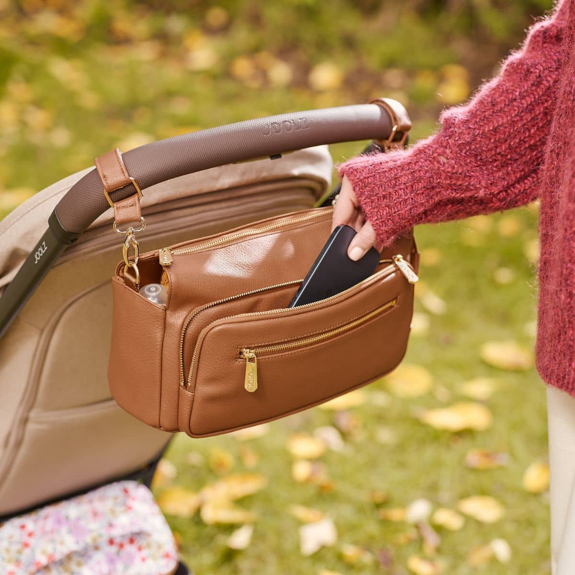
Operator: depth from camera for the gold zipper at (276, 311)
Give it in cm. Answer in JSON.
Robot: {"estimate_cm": 112.1}
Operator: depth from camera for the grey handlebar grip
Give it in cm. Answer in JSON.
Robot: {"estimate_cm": 109.5}
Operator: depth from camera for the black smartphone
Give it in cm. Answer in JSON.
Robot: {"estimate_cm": 115.9}
